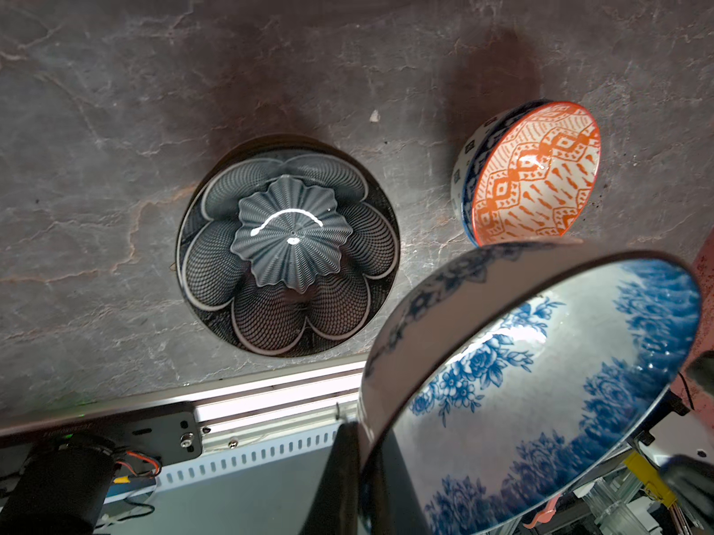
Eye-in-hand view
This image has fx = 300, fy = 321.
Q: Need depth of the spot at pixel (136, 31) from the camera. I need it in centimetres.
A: 17.9cm
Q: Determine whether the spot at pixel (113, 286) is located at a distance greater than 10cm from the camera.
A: yes
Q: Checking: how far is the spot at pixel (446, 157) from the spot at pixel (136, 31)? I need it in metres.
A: 0.235m
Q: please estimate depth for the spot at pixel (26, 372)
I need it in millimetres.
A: 243mm
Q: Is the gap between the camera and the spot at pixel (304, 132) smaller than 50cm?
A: yes
